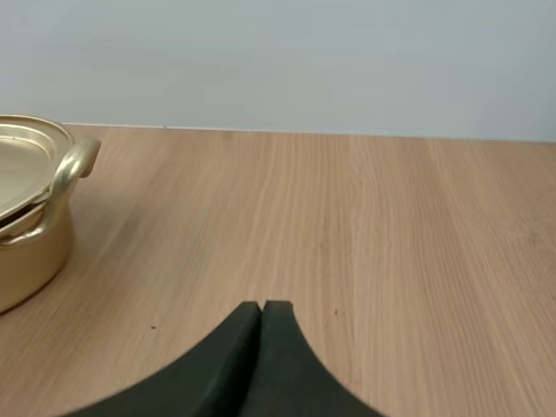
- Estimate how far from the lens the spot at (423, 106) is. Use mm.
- around 450 mm
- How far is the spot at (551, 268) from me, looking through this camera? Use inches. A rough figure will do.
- around 12 in
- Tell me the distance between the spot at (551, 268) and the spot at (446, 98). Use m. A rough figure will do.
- around 0.21 m
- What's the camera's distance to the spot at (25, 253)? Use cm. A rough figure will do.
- around 28 cm
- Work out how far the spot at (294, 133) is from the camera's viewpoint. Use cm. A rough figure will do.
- around 48 cm
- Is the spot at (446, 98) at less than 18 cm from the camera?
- no
